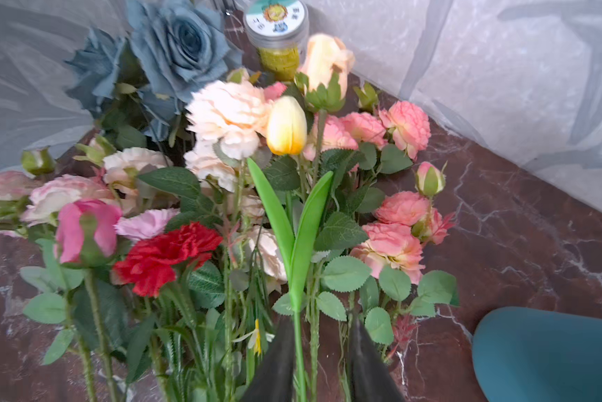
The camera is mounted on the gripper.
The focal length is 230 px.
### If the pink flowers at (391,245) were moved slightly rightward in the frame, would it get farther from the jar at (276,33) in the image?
Yes

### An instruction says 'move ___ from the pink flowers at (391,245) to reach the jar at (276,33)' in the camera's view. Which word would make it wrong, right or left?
Right

